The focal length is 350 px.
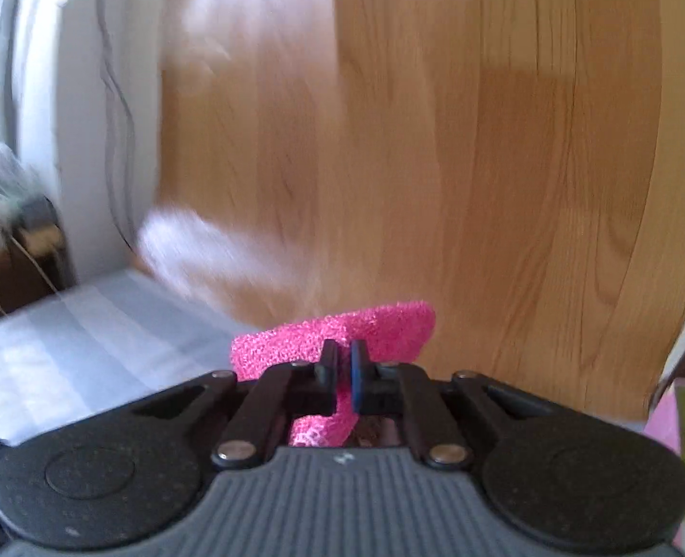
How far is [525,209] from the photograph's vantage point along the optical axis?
31.1 cm

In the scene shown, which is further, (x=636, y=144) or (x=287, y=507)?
(x=636, y=144)

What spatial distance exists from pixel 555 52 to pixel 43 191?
0.848m

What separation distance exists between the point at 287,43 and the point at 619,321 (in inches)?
19.19

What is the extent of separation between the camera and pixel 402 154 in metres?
0.348

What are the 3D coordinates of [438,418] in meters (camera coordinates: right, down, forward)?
(0.019, 0.029, 0.068)

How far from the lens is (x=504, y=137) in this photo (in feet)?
0.957

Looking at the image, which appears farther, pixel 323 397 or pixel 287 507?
pixel 323 397

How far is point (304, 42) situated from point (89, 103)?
450 mm

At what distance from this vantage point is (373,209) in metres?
0.389

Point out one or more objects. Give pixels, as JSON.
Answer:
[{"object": "pink cloth", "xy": [374, 327]}, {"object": "pink box", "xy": [662, 416]}]

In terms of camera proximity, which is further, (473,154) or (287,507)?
(473,154)

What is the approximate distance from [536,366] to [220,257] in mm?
443

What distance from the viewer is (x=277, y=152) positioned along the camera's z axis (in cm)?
42.3

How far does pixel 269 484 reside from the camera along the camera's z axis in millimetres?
51

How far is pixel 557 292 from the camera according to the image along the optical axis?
1.066 ft

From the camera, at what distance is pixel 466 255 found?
0.359m

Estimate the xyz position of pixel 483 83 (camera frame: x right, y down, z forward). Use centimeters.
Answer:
(13.0, -17.9, 27.7)
